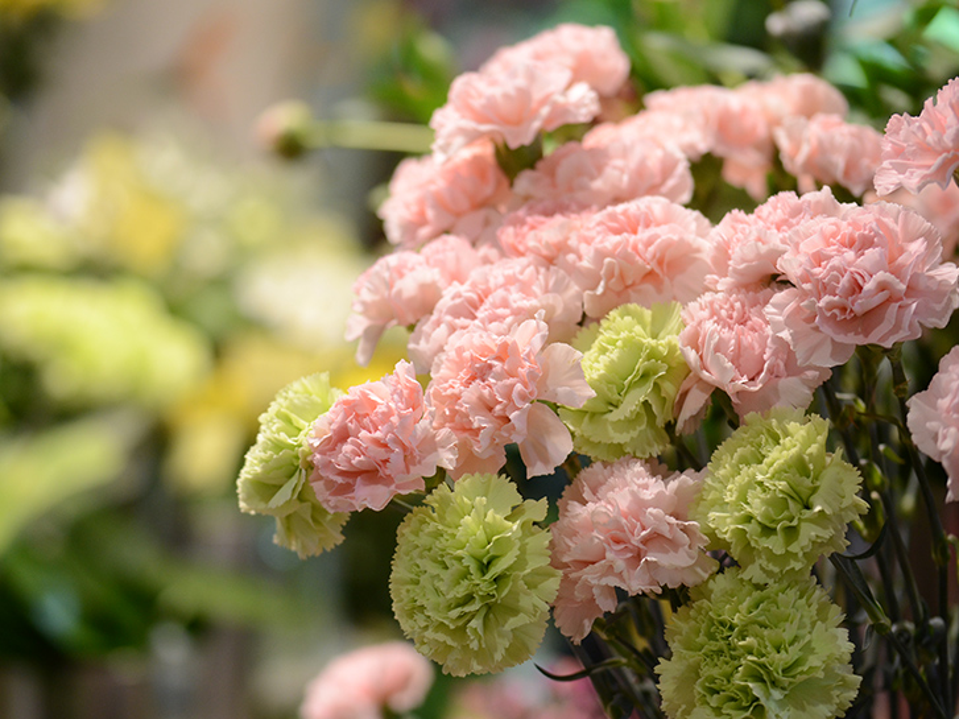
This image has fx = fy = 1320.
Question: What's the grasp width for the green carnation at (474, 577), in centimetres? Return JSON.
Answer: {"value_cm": 6}

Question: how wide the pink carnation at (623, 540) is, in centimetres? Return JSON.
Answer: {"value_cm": 7}

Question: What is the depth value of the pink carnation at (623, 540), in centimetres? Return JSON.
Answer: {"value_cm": 45}

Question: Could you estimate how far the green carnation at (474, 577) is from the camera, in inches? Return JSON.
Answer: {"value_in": 17}

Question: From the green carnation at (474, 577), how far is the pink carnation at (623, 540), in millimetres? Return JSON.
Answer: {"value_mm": 52}

